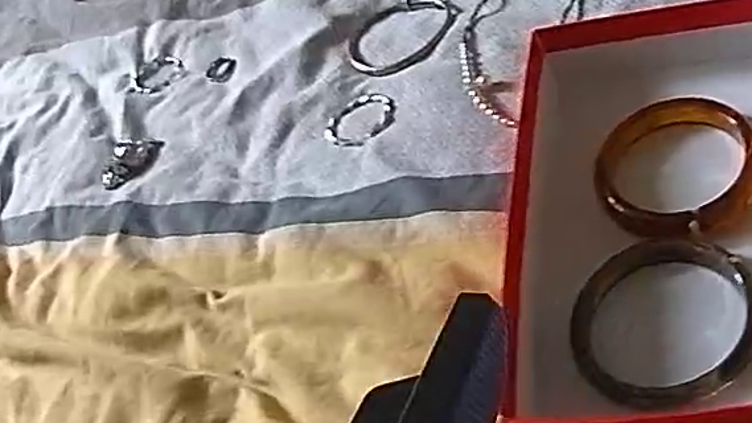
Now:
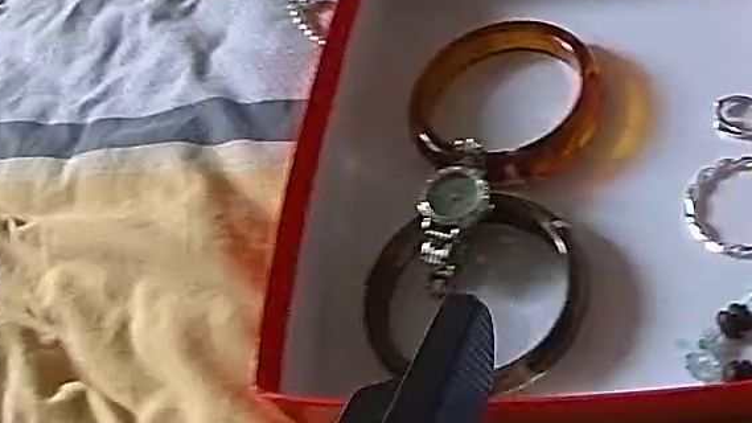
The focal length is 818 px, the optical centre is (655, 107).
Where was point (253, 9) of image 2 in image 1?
[426, 92]
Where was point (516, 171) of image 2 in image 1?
[697, 226]
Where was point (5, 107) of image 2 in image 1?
[182, 189]
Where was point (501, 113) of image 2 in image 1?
[677, 178]
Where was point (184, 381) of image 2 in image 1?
out of view
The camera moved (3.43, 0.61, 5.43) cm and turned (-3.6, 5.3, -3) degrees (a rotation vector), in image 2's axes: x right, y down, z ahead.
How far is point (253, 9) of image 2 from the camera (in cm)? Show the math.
Same point in image 1: (426, 92)
Lens distortion: too large to triangulate
Depth: about 36.1 cm
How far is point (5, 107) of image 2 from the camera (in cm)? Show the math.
Same point in image 1: (182, 189)
Lens distortion: too large to triangulate
Depth: about 33.0 cm
